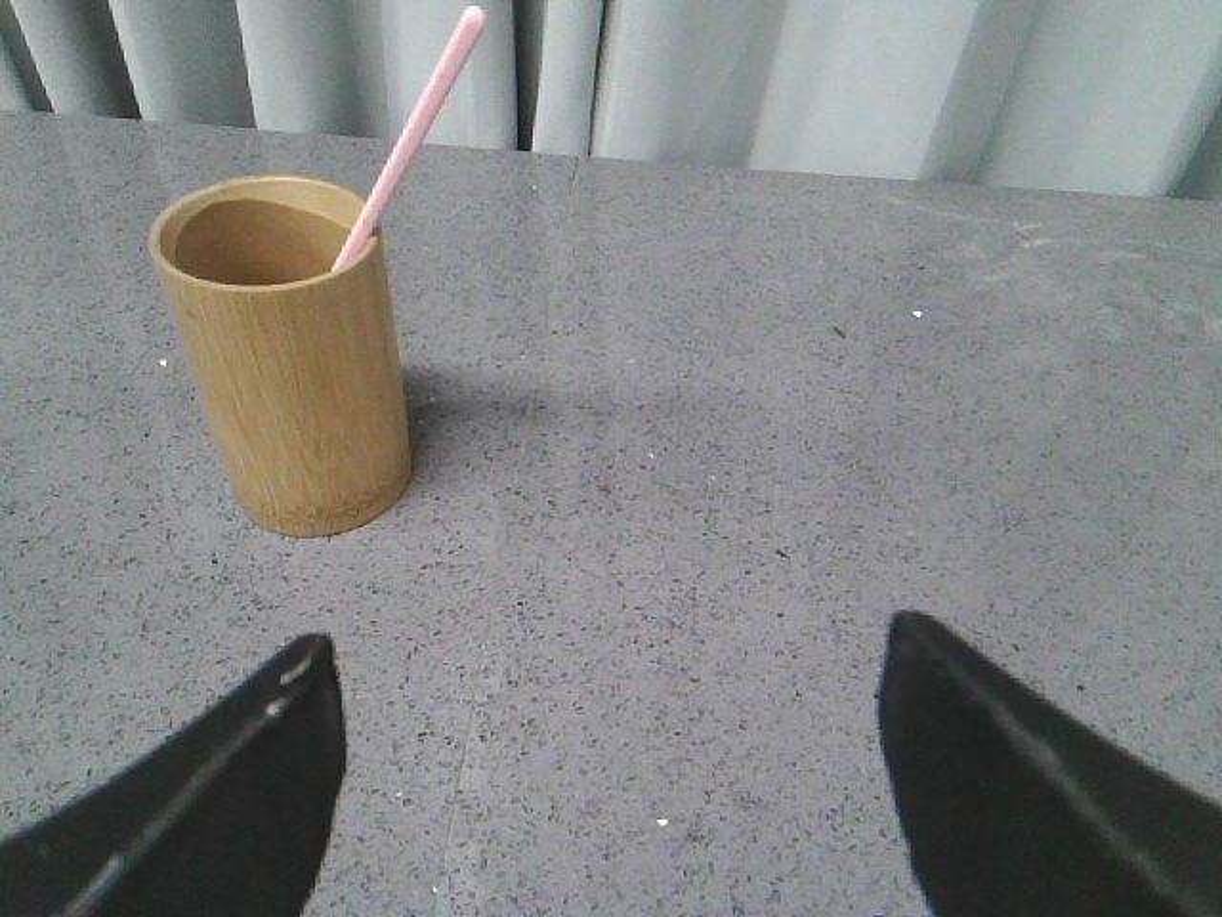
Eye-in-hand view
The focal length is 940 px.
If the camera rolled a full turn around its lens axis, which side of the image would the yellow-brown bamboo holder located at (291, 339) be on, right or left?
Left

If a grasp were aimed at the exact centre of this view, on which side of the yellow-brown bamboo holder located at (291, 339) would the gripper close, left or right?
Right

